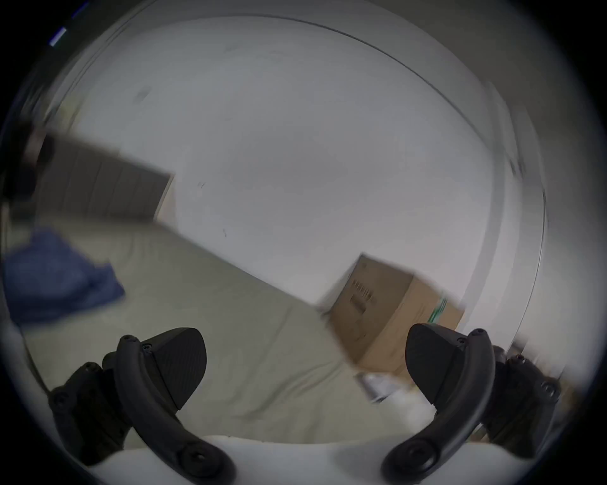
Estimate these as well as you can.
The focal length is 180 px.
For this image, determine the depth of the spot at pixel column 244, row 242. About 46.2 in
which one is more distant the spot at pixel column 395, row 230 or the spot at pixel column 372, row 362 The spot at pixel column 395, row 230
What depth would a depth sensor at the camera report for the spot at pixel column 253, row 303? About 31.1 in
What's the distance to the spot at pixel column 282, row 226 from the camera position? About 46.9 in
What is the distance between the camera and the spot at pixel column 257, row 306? About 30.9 in
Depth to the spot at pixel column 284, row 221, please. About 46.8 in
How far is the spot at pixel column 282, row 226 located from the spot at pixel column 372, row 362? About 37.6 in
